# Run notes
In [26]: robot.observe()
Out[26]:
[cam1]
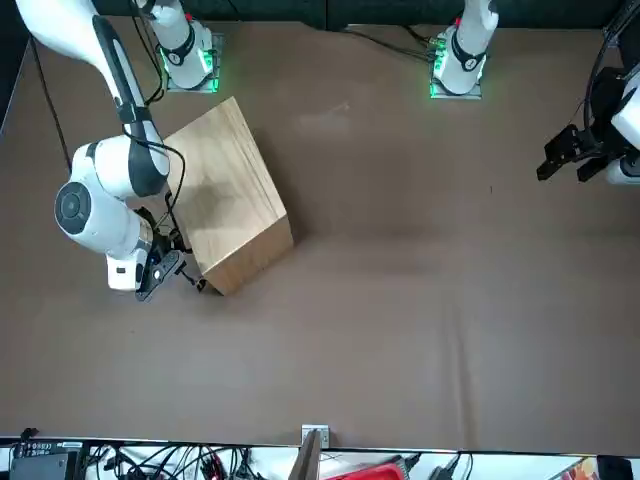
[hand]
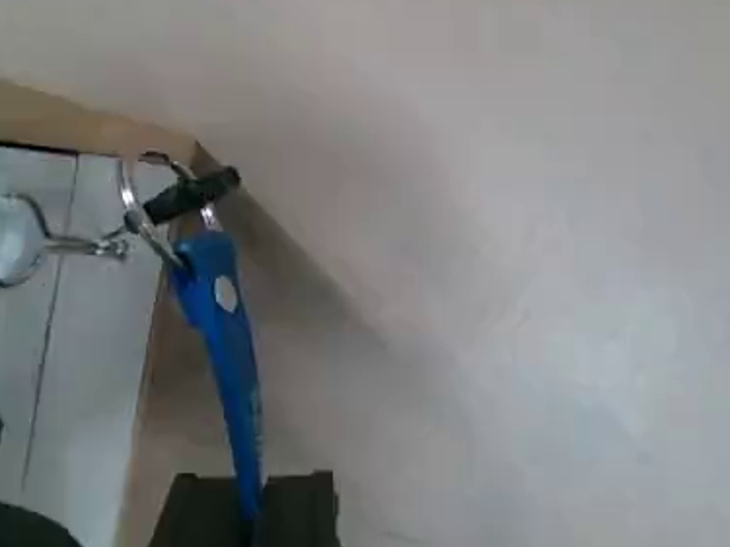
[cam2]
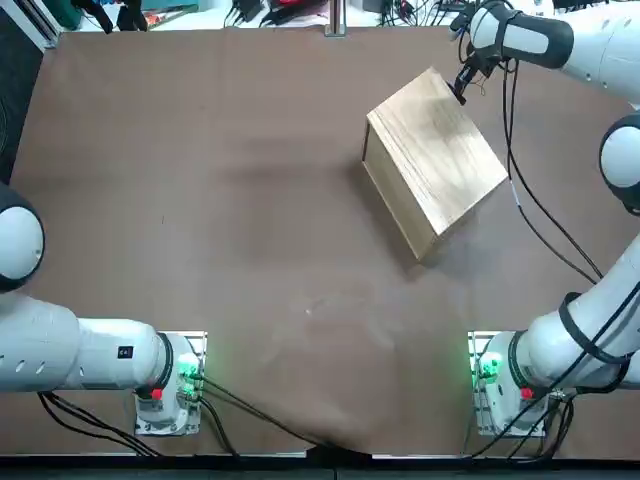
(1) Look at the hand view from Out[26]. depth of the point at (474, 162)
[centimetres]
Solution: 29.4
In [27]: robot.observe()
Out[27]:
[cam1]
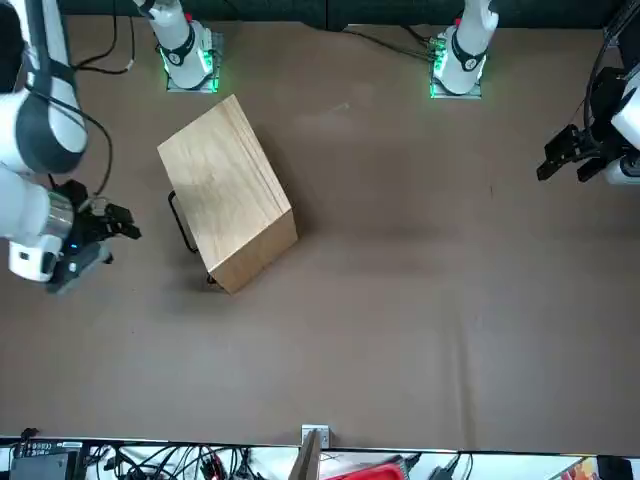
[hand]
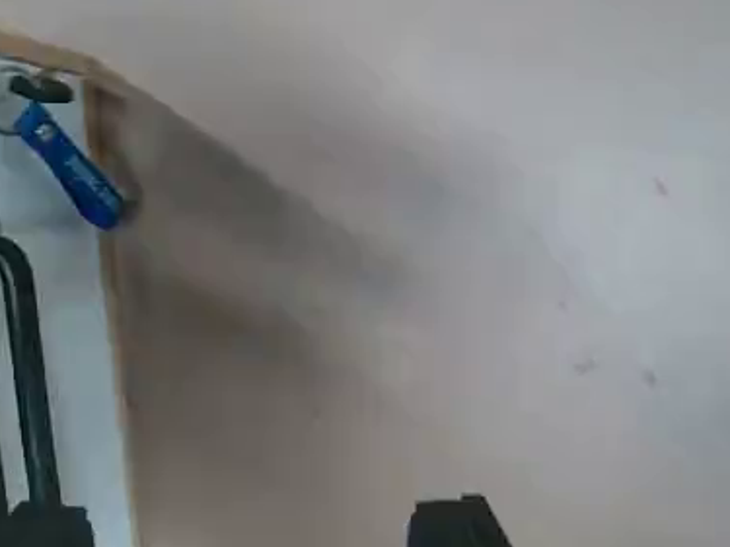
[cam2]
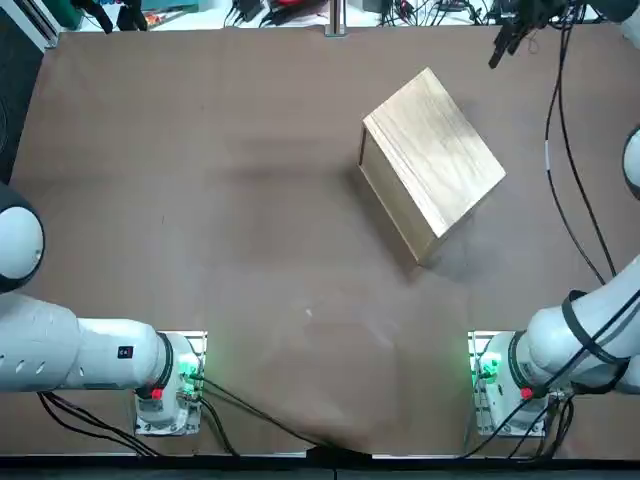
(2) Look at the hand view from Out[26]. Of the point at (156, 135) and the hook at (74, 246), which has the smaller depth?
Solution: hook at (74, 246)
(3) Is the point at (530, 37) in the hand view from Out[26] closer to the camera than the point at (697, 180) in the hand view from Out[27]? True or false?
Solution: True
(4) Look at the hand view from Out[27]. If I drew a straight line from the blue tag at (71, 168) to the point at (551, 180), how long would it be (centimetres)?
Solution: 24.4
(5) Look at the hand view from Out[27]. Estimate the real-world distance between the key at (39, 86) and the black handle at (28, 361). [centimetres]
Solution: 12.5
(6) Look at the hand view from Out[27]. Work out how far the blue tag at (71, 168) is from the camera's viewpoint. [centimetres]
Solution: 34.4
